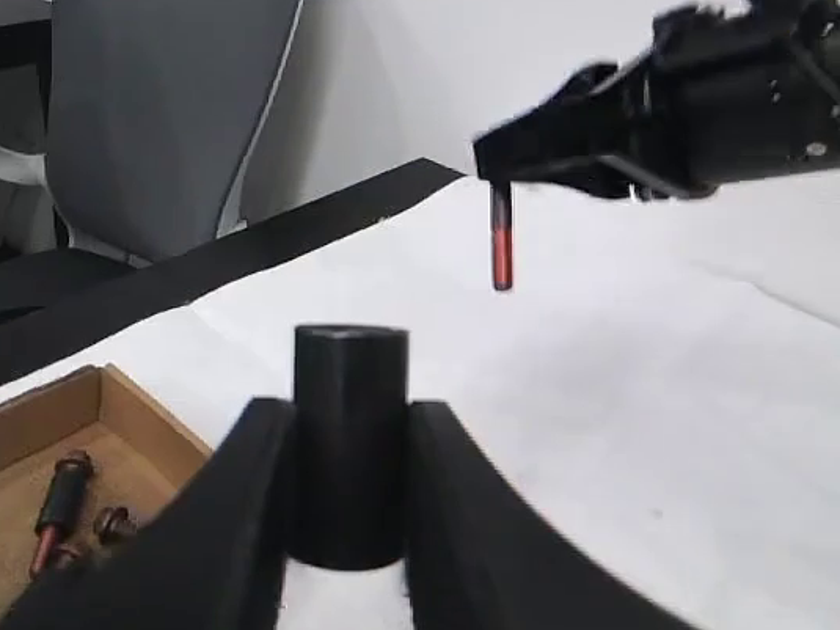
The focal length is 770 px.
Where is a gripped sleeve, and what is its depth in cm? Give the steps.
Pixel: (350, 446)
Edge pixels: (345, 571), (353, 326)
Size in pixels = √((353 - 345)² + (571 - 326)²) = 245 px
True size ≈ 3.4 cm
Distance from the camera = focal length · true size / size in pixels = 770 · 3.4 / 245 = 10.7 cm
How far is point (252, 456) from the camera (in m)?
0.10
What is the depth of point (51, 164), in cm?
114.7
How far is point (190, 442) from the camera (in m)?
0.41
